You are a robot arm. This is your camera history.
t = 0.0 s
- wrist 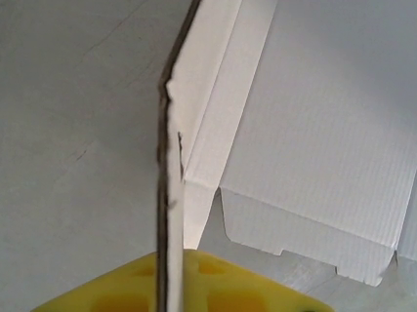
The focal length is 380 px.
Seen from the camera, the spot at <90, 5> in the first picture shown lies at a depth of 8.9 in.
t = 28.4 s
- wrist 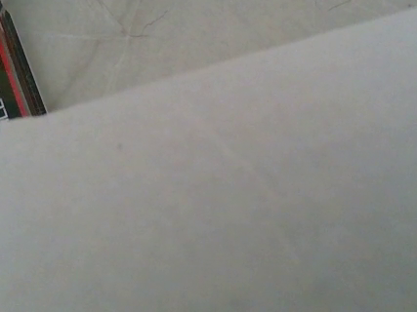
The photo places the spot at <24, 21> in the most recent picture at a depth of 5.0 in.
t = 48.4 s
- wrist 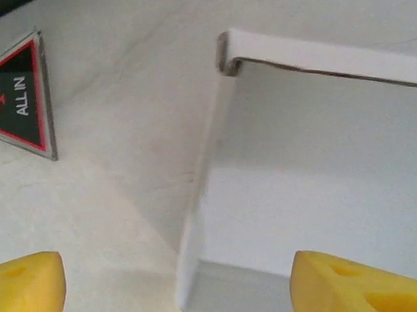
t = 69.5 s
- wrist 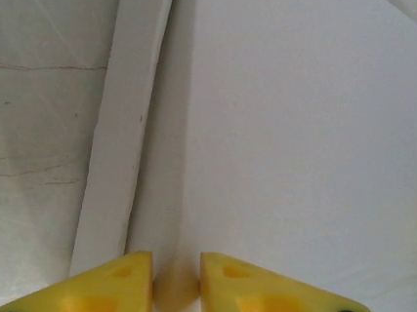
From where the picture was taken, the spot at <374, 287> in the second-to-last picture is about 3.0 in away.
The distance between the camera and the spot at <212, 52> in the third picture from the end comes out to 4.9 in.
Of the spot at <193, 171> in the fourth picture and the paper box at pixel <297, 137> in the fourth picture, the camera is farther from the paper box at pixel <297, 137> in the fourth picture.
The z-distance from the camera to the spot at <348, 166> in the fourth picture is 6.0 in.
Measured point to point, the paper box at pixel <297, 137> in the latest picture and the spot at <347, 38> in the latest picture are 1.8 in apart.
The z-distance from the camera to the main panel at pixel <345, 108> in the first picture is 10.3 in.
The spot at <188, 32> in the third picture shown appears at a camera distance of 8.0 in.
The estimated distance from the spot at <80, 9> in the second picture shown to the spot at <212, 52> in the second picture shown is 1.9 in.
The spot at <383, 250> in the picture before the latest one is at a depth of 8.6 in.
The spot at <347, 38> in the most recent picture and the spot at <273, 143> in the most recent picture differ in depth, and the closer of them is the spot at <273, 143> in the most recent picture.
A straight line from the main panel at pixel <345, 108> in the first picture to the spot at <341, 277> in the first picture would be 4.4 in long.
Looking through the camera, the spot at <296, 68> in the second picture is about 4.8 in away.
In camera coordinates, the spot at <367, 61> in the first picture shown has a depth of 10.4 in.
